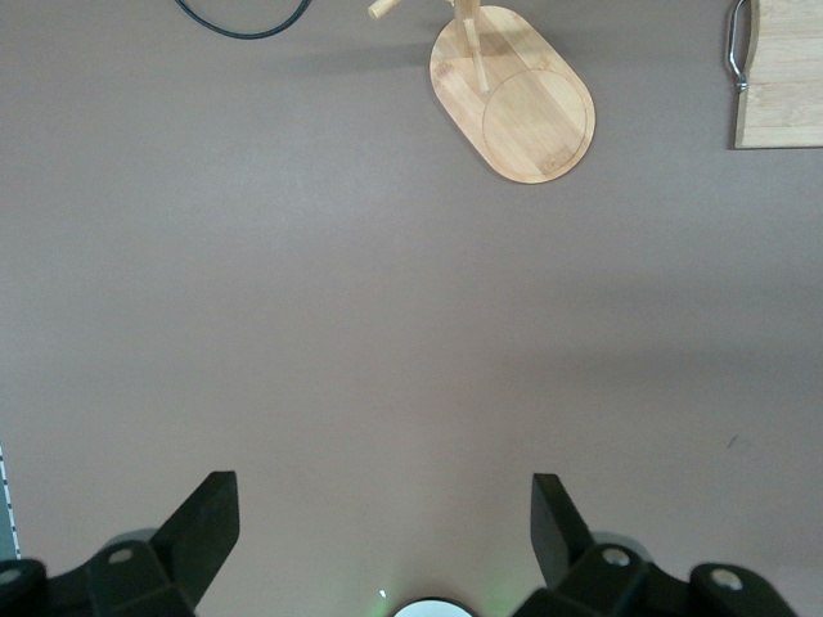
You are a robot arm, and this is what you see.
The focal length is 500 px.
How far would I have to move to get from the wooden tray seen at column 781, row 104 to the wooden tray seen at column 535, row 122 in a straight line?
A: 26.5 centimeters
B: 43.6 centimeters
A
